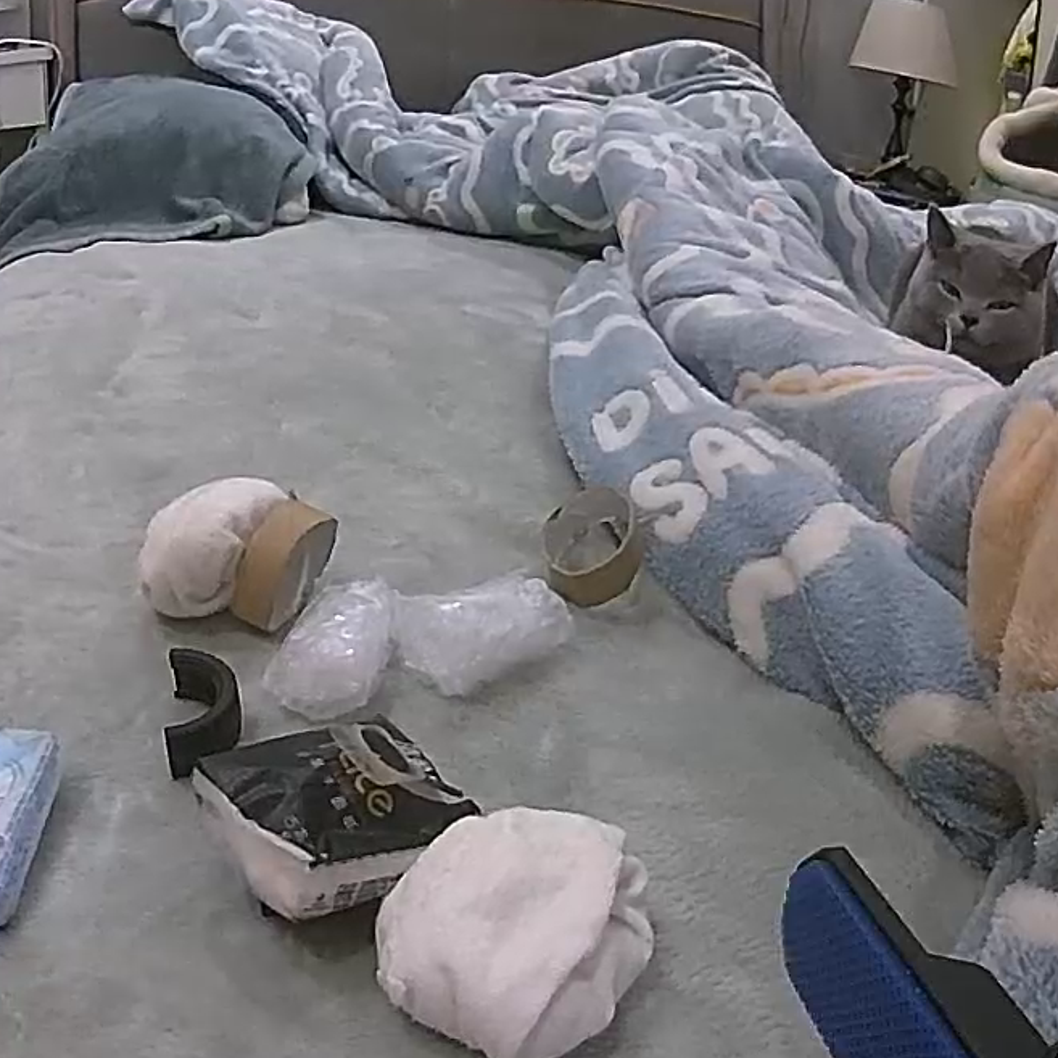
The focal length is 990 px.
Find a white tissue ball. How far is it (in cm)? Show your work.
Location: (192, 543)
Opposite edges: (160, 614), (237, 476)
Size in pixels = √((237 − 160)² + (614 − 476)²) = 158 px
Physical size ≈ 6.2 cm
Depth = focal length × physical size / size in pixels = 990 × 6.2 / 158 = 38.8 cm
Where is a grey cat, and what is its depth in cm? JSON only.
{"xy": [970, 295], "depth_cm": 58.9}
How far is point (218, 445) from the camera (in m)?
0.56
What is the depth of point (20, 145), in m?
1.53
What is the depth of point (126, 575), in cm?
42.9
